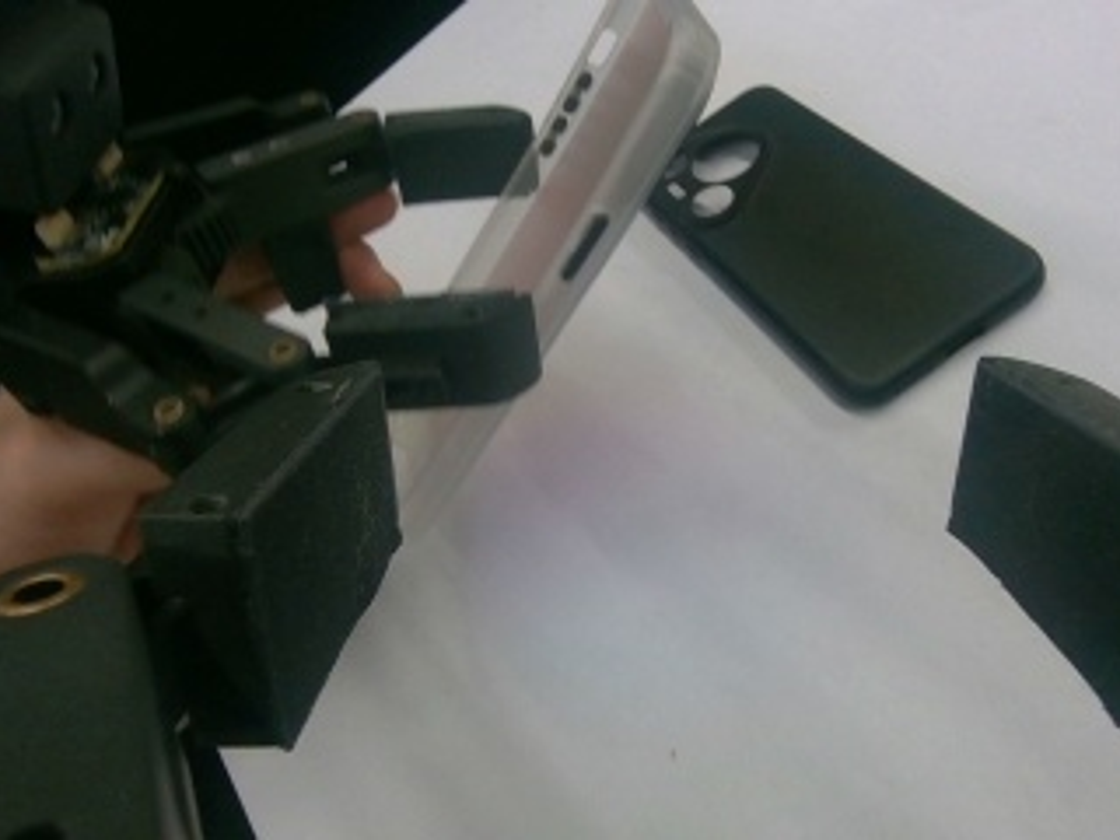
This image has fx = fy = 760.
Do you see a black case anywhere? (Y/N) Y
